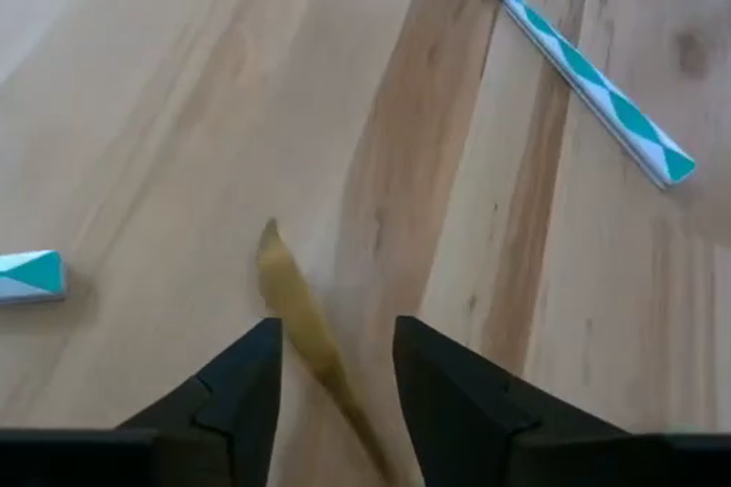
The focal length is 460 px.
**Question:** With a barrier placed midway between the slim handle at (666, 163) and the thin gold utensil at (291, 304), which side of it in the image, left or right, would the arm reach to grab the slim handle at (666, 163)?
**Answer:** Right.

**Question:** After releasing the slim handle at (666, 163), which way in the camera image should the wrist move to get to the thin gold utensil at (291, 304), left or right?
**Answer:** Left.

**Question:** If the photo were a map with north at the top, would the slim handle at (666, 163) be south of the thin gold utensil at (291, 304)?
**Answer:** No.

